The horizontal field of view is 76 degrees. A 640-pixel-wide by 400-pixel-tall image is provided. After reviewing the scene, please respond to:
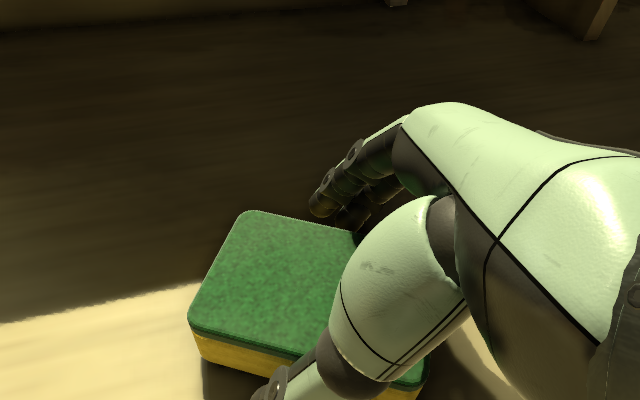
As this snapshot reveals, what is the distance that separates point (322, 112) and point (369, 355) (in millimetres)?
237

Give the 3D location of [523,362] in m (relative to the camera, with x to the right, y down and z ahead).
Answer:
(0.032, 0.025, 0.064)

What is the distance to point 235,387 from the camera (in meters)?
0.173

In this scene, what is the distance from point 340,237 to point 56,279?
5.67 inches

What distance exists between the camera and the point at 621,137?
30.3cm

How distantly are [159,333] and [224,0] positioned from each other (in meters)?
0.348

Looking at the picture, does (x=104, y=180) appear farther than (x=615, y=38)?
No

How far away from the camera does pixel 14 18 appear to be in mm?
377

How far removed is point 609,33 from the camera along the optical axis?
424 mm

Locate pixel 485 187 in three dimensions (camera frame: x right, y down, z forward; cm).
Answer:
(3.1, -0.2, 7.8)

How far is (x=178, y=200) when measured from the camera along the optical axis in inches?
9.65

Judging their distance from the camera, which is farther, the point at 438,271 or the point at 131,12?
the point at 131,12

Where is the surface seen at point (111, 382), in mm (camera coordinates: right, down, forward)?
(-88, 77, 173)

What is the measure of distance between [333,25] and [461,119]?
345mm

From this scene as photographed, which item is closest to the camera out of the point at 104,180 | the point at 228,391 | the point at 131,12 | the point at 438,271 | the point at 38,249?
the point at 438,271

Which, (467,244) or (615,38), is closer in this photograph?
(467,244)

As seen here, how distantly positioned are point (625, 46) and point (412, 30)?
0.209m

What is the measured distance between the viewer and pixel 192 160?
0.885 ft

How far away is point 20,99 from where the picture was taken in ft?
1.017

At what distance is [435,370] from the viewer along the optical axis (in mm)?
181

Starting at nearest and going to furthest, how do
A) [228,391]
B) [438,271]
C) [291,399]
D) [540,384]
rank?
1. [540,384]
2. [438,271]
3. [291,399]
4. [228,391]

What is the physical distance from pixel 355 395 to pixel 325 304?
0.197 ft

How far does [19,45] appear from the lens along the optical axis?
0.366 m
